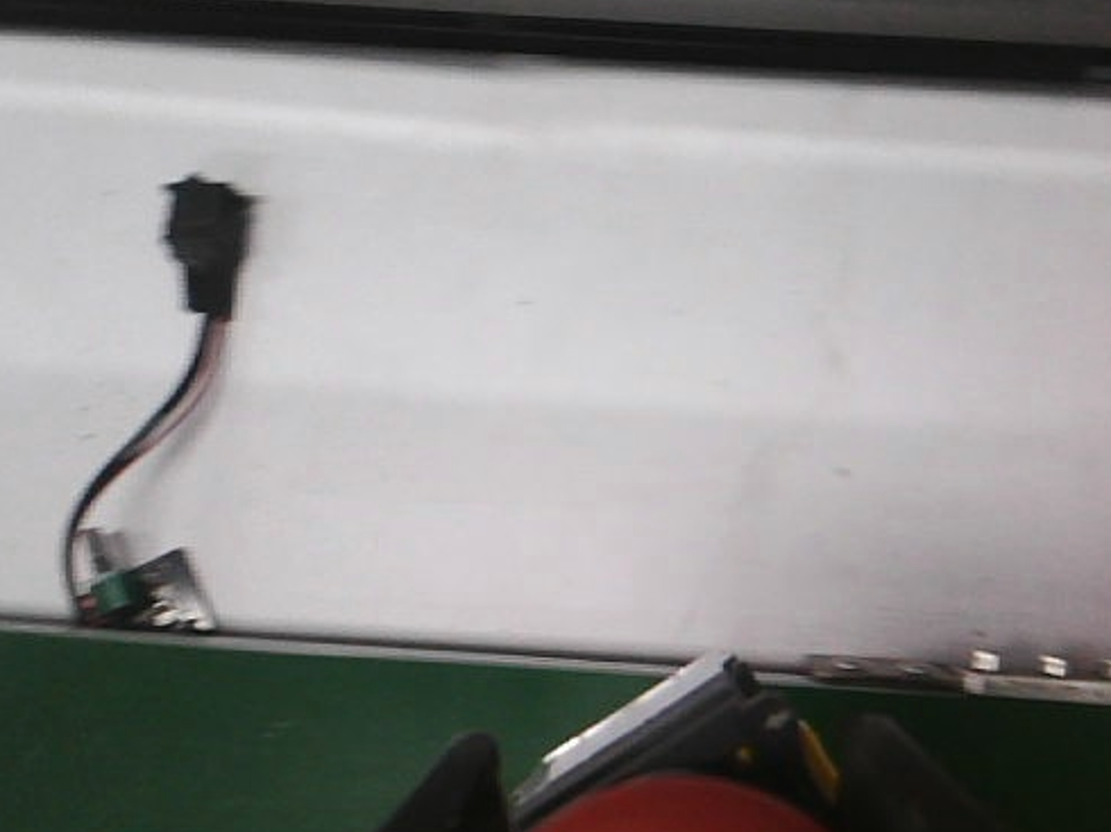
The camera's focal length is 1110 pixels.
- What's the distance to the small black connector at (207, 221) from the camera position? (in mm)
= 329
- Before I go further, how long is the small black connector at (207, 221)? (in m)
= 0.038
